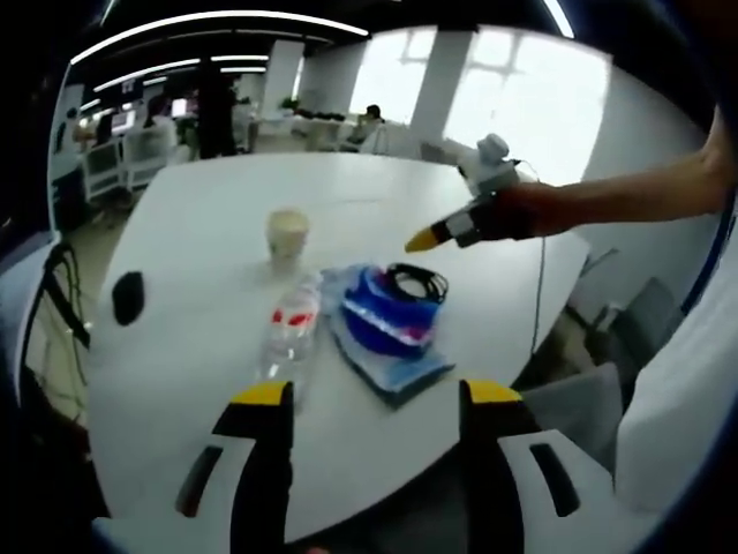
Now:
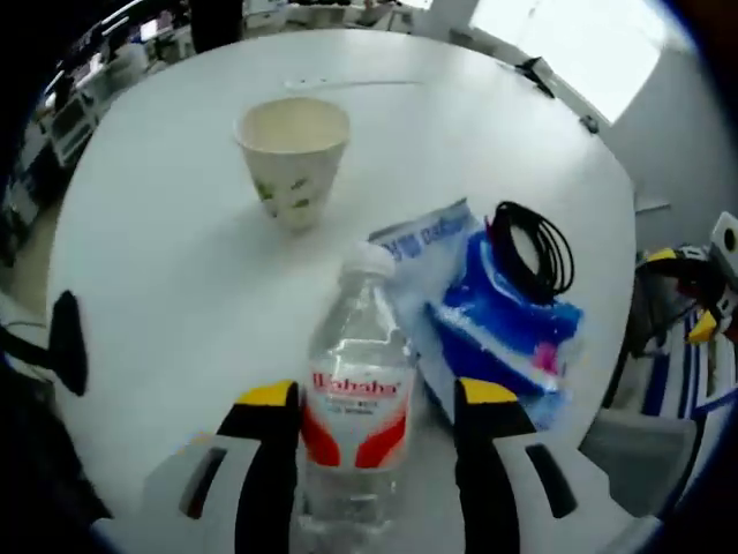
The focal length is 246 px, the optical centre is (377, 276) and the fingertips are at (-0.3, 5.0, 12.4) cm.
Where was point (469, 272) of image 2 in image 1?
[361, 287]
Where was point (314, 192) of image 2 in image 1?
[292, 251]
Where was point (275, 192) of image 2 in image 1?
[278, 249]
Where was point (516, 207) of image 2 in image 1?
[409, 266]
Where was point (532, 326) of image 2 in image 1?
[401, 313]
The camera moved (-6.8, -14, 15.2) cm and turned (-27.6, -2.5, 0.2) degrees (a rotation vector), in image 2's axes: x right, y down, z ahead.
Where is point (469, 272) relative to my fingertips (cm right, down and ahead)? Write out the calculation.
Same point in image 1: (361, 287)
Lens distortion: small
With the camera's turn undone = (361, 287) rotated by (27.6, 2.5, -0.2) degrees = (371, 161)
Disparity in y = 161 - 272 = -111 px
Pixels from centre = 161 - 276 = -115 px
Depth = (focal length * move down - pixels from centre * move ahead) / disparity = (246 * (-14) - (-115) * 15.2) / (-111) = (-3444 - (-1748)) / (-111) = -1696 / (-111) = 15.3 cm
Right of the camera: about 6.0 cm
Down from the camera: about -0.2 cm
From the fingertips = (right, down, depth) - fingertips = (6.0, -0.2, 15.3) - (-0.3, 5.0, 12.4) = (6.3, -5.2, 2.9) cm
Between the fingers? no
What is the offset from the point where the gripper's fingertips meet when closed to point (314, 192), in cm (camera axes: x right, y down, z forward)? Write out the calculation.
Same point in image 1: (292, 251)
Lens distortion: small
With the camera's turn undone = (292, 251) rotated by (27.6, 2.5, -0.2) degrees = (289, 116)
Disparity in y = 116 - 192 = -76 px
Pixels from centre = 116 - 276 = -160 px
Depth = (focal length * move down - pixels from centre * move ahead) / disparity = (246 * (-14) - (-160) * 15.2) / (-76) = (-3444 - (-2432)) / (-76) = -1012 / (-76) = 13.3 cm
Right of the camera: about -3.6 cm
Down from the camera: about -4.9 cm
From the fingertips = (right, down, depth) - fingertips = (-3.6, -4.9, 13.3) - (-0.3, 5.0, 12.4) = (-3.3, -9.9, 0.9) cm
Between the fingers? no
